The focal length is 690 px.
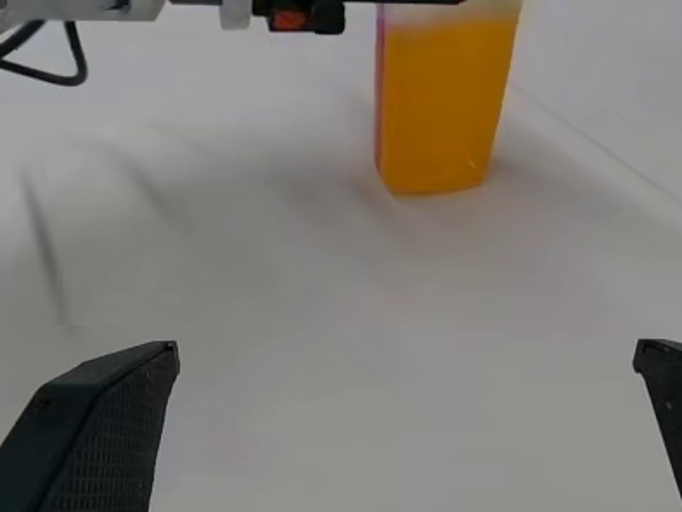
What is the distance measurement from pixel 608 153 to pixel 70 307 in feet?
0.895

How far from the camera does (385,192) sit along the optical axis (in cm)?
33.7

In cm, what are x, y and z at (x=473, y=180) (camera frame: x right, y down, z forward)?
(6.4, -3.6, 33.6)

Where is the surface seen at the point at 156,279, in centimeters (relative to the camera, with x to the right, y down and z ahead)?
(-8.0, 1.0, 29.5)

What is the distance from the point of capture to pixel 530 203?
0.328 metres

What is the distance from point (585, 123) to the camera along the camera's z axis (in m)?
0.380

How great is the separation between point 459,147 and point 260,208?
98mm

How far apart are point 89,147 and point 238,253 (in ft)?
0.426

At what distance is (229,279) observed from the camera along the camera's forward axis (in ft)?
0.961

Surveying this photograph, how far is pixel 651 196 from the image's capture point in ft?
1.076

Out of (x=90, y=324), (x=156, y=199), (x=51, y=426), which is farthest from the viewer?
(x=156, y=199)

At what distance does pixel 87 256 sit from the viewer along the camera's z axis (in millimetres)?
308

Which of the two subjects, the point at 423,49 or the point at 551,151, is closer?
the point at 423,49

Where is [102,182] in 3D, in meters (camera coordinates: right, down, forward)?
(-0.122, -0.037, 0.353)

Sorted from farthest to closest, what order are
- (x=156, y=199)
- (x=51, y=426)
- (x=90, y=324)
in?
(x=156, y=199)
(x=90, y=324)
(x=51, y=426)

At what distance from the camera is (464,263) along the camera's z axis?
11.66 inches

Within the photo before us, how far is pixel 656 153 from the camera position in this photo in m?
0.357

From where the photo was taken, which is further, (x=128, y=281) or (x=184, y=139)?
(x=184, y=139)

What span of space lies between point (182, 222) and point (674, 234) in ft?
0.735

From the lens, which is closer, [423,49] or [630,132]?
[423,49]

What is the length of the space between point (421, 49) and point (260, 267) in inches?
4.43

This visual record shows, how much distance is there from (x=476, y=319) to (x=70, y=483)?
220 millimetres

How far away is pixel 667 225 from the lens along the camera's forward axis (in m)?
0.311
